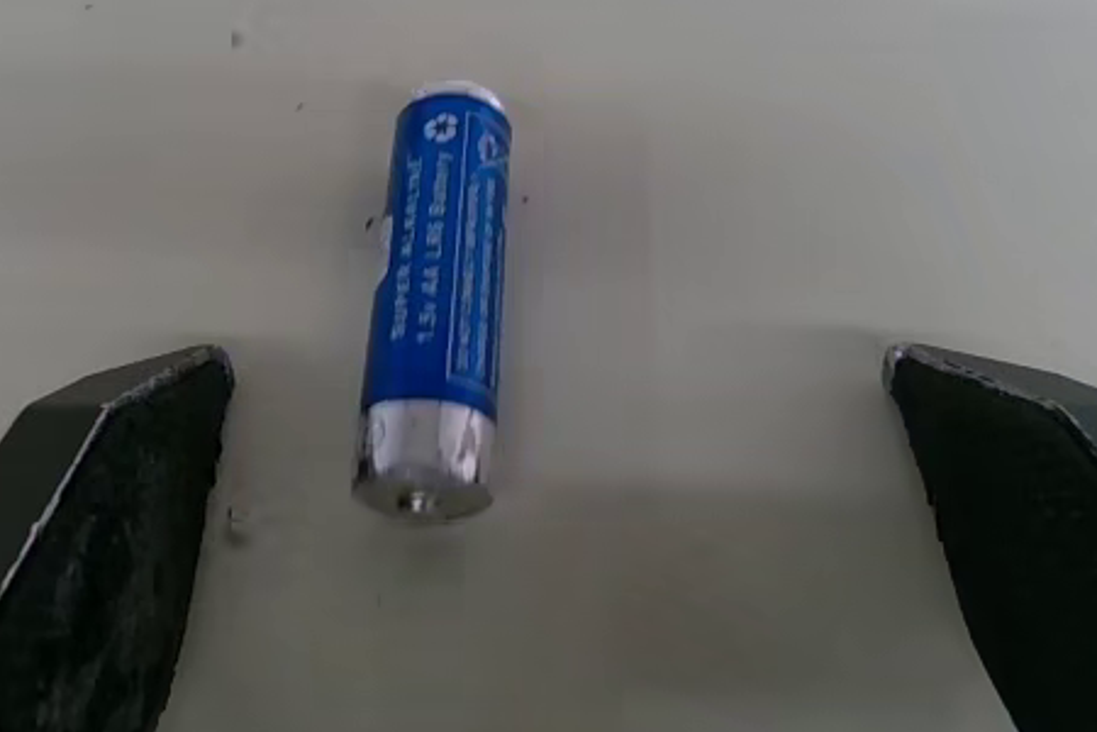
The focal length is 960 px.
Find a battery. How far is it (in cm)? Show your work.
Position in the image: (435, 335)
Edges: (373, 298), (502, 307)
Size in the image = sqrt((502 - 373)**2 + (307 - 298)**2) = 129 px
Physical size ~ 1.3 cm
Distance from the camera = focal length * physical size / size in the image = 960 * 1.3 / 129 = 9.7 cm
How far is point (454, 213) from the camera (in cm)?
9.9
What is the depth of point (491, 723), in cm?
8.8
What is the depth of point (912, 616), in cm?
9.1
